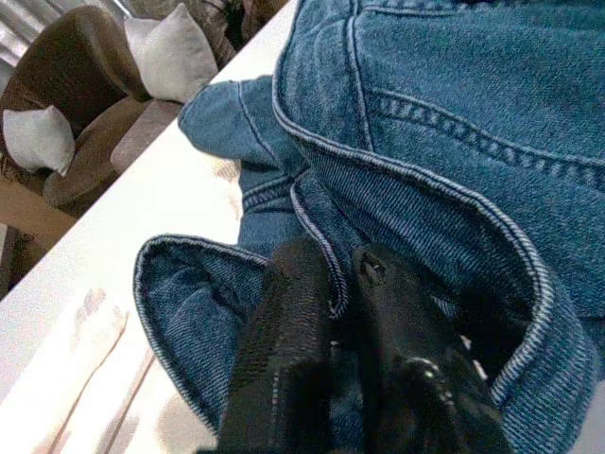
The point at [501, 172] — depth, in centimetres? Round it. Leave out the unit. 9
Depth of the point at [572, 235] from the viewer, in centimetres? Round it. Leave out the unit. 8
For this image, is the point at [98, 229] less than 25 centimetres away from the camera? no
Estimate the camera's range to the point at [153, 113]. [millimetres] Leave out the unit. 1021
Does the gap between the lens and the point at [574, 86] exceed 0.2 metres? no
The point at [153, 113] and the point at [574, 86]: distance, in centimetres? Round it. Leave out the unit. 107
